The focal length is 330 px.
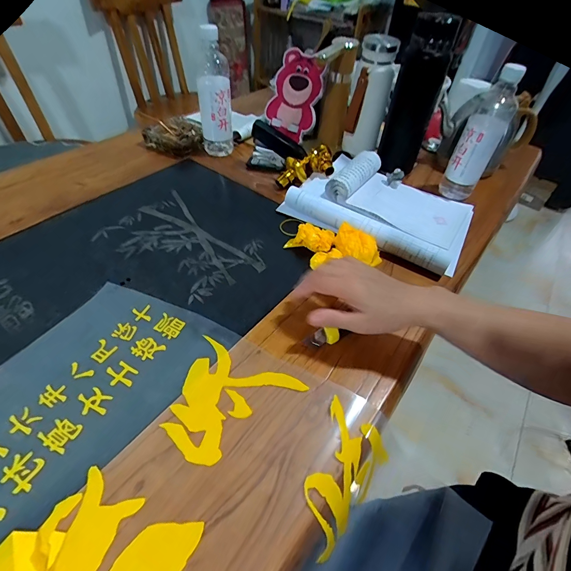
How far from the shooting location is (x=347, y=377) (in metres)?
0.387

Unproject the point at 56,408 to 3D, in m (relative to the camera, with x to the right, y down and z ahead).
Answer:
(-0.242, 0.129, 0.347)

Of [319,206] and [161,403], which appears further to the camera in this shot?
[319,206]

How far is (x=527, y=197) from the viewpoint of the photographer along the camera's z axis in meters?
1.858

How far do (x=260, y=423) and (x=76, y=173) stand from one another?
61.1 cm

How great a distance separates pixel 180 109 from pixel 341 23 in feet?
2.938

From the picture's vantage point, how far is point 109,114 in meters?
1.501

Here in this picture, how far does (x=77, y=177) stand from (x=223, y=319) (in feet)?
1.489

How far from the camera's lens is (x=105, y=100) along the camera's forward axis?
146.6cm

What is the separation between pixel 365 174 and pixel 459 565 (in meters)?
0.569

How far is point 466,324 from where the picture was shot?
34.7 cm

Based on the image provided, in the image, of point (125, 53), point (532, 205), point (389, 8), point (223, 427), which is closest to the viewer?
point (223, 427)

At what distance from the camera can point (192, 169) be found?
69.0 cm

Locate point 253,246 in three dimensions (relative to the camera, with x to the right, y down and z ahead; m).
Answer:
(-0.053, -0.063, 0.540)

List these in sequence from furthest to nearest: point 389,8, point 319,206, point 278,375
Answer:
1. point 389,8
2. point 319,206
3. point 278,375

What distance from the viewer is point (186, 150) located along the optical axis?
716 millimetres

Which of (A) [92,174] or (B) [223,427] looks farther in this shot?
(A) [92,174]

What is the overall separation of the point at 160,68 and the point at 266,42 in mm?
806

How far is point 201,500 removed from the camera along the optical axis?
0.971ft

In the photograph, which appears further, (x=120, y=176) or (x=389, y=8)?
(x=389, y=8)

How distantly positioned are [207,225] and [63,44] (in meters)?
1.301

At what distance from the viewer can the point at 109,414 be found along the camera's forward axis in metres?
0.344

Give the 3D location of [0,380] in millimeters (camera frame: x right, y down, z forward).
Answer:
(-316, 105, 366)
